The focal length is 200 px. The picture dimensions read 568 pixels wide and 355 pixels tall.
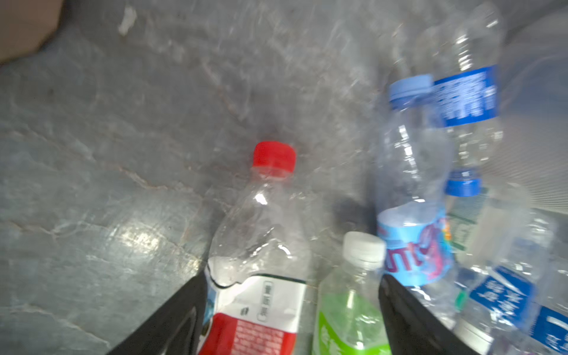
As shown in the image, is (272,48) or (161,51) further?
(272,48)

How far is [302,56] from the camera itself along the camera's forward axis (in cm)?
17.1

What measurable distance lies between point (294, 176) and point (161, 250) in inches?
4.44

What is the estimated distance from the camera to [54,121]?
4.66 inches

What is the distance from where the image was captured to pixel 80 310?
129mm

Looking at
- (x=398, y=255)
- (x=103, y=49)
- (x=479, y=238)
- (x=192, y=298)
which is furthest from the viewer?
(x=479, y=238)

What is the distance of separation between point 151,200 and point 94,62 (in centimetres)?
8.7

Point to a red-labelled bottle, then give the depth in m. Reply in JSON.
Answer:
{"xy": [258, 245], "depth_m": 0.124}

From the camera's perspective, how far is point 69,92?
120 millimetres

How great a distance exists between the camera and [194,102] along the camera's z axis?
14.4 centimetres

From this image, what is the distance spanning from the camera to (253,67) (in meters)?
0.157

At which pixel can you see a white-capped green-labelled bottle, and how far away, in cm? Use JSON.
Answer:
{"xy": [348, 307], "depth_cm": 15.6}

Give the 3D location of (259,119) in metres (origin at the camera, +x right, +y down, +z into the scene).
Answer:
(-0.023, -0.042, 0.162)

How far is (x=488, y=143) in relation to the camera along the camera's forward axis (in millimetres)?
190

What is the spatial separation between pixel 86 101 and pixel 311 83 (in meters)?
0.158

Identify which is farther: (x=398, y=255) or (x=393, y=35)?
(x=393, y=35)

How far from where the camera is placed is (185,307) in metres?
0.077

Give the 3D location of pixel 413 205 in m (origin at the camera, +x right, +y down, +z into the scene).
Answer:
(0.103, 0.023, 0.163)

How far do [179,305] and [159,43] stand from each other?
0.489ft
